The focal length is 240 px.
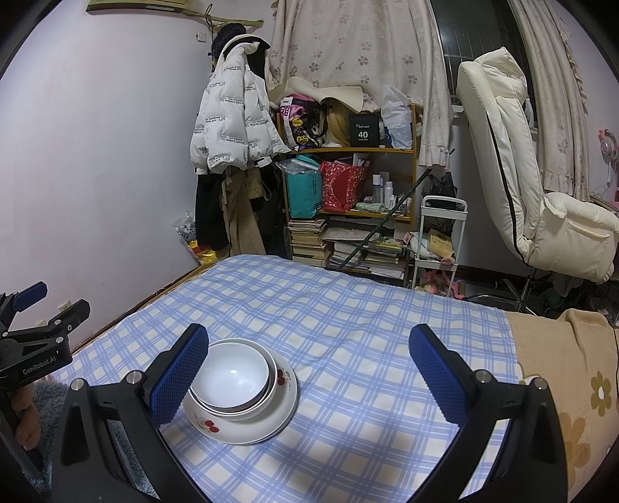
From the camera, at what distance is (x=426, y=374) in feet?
0.269

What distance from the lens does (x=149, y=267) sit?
1180 millimetres

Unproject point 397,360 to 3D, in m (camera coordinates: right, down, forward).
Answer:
(0.157, 0.184, 0.377)

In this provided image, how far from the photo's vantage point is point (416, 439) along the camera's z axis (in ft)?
0.777

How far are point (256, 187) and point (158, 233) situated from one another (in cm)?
64.9

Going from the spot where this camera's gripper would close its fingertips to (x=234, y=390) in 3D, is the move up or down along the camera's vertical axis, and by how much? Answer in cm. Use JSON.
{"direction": "down", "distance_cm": 14.3}

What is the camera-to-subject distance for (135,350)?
15.58 inches

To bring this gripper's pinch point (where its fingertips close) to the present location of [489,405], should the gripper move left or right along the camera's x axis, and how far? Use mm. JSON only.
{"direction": "right", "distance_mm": 53}

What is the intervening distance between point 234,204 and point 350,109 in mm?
792

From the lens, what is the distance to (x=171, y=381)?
0.217 ft

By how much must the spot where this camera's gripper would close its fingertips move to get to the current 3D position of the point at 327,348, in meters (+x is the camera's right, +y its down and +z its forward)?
(0.034, 0.134, 0.289)

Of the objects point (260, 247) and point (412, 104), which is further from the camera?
point (260, 247)

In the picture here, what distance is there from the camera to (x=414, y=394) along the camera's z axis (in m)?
0.307

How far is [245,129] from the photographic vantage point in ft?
3.188

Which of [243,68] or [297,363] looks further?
[243,68]

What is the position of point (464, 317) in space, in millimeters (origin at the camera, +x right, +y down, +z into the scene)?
(348, 137, 443)

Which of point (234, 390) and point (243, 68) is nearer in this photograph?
point (234, 390)

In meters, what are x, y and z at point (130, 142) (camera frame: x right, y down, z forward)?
(-0.969, -0.620, 0.915)

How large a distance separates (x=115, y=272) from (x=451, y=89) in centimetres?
204.4

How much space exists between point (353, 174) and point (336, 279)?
0.662 metres

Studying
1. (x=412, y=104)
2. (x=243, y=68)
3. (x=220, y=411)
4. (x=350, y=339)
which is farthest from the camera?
(x=243, y=68)

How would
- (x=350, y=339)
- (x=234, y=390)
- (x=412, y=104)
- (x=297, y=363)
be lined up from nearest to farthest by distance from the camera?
(x=234, y=390) < (x=297, y=363) < (x=350, y=339) < (x=412, y=104)

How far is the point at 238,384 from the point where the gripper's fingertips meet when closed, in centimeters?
23.0

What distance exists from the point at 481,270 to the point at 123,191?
211.5 centimetres

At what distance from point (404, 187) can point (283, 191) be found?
698mm

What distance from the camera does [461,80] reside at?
1.907 ft

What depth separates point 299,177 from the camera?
1.122 meters
